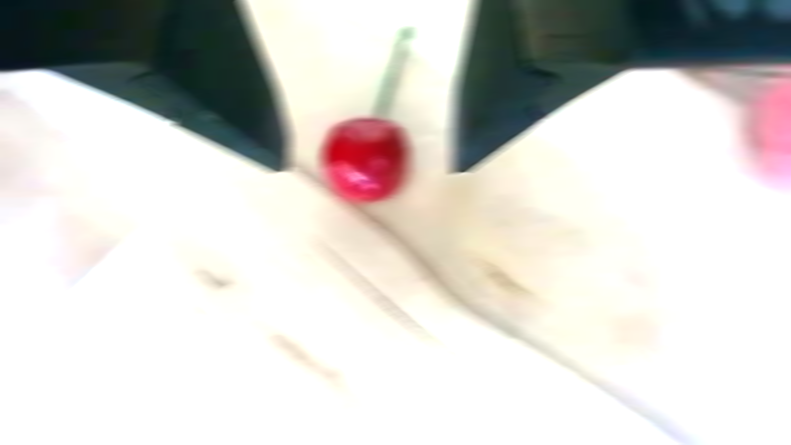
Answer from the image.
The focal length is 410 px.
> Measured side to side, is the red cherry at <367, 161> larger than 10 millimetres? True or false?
true
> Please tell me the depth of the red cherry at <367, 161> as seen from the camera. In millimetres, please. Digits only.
107
